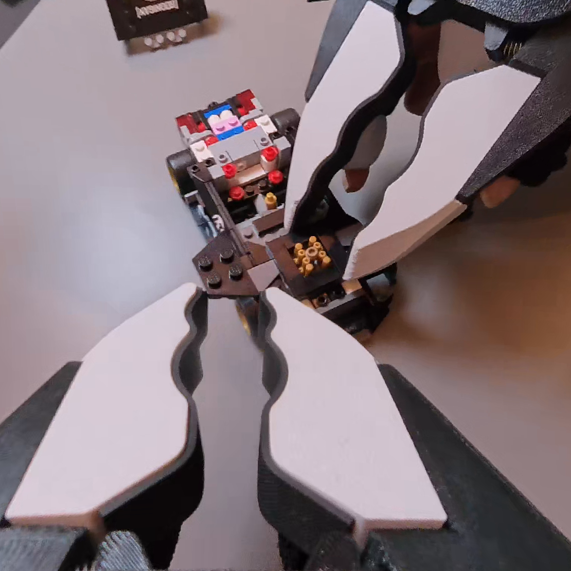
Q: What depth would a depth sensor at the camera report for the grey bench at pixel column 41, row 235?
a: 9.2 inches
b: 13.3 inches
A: a
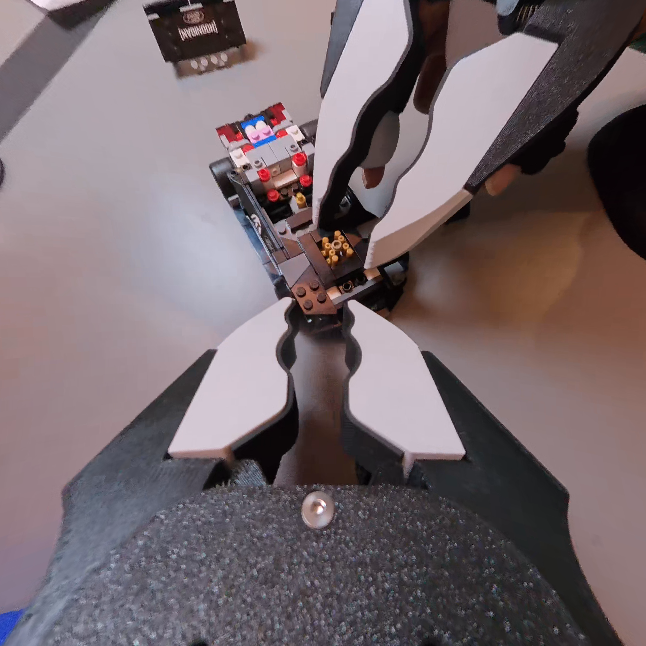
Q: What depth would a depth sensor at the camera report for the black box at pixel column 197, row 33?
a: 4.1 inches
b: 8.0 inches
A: b
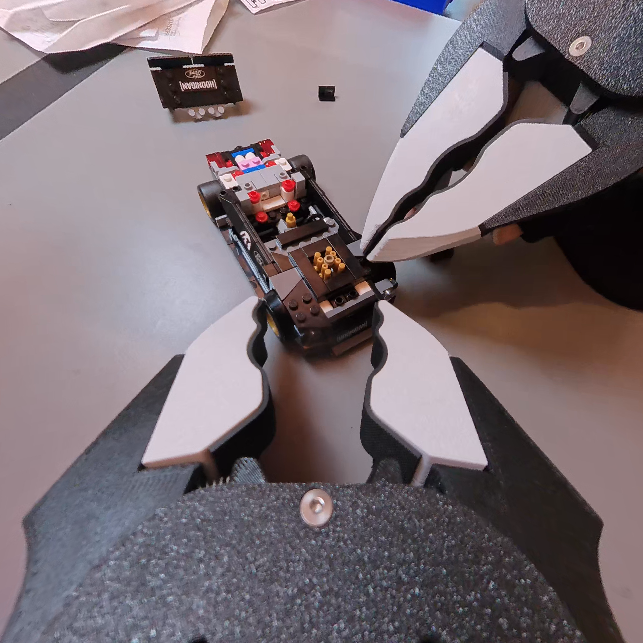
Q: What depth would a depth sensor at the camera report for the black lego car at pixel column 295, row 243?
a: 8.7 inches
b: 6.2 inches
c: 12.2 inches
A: b
